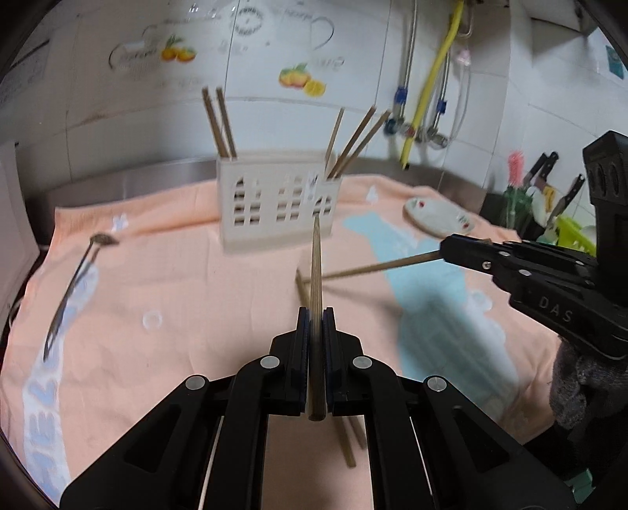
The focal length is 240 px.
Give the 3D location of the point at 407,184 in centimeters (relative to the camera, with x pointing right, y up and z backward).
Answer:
(25.0, 19.2, -61.3)

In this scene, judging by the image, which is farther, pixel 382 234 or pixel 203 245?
pixel 382 234

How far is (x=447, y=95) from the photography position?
1.688 ft

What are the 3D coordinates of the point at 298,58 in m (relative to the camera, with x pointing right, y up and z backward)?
(-0.035, 0.371, -0.346)

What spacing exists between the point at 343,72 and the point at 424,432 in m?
0.55

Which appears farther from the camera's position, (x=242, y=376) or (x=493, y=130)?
(x=493, y=130)

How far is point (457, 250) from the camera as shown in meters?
0.14

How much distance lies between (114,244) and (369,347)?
0.41 m

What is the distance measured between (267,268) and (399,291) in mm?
190

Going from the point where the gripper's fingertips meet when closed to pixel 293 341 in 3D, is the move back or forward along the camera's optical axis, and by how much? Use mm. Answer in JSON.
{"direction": "back", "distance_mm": 40}

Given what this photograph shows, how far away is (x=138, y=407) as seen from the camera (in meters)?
0.14

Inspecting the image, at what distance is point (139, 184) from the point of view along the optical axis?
334 millimetres

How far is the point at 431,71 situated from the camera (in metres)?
0.40

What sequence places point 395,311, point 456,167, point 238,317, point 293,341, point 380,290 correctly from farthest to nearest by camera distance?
point 456,167
point 380,290
point 395,311
point 238,317
point 293,341

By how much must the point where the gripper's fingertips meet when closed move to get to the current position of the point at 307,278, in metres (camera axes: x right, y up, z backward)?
(-0.012, 0.001, -0.193)

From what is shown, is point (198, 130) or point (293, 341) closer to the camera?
point (293, 341)

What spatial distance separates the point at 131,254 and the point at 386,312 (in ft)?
1.25

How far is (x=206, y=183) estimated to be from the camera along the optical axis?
387mm

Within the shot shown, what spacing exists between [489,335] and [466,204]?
479 mm

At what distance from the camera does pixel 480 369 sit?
0.22 metres

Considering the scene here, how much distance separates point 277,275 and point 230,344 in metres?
0.12

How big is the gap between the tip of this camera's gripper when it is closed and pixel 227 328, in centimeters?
15.0

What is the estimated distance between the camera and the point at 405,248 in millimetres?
436

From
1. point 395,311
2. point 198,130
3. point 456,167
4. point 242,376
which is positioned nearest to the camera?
point 242,376

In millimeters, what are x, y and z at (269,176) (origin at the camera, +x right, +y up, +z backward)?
(-62, 102, -302)

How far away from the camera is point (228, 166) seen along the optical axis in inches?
10.75

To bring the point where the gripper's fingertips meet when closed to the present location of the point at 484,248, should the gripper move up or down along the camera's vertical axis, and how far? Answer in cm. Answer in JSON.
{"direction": "up", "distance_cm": 3.8}
